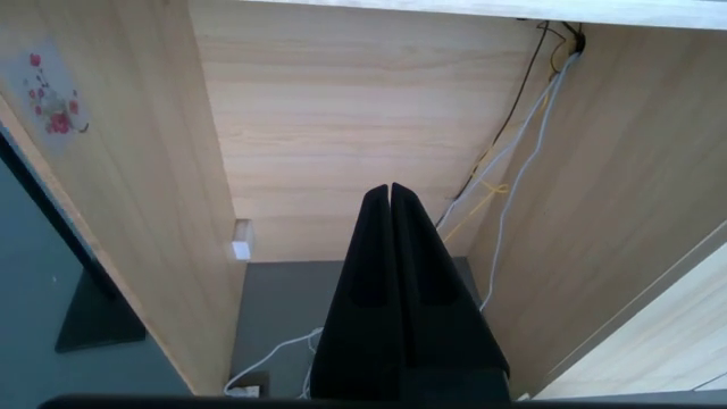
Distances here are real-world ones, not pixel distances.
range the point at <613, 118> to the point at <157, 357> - 112.7 centimeters
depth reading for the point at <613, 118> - 65.9 centimeters
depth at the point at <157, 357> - 95.2 centimeters
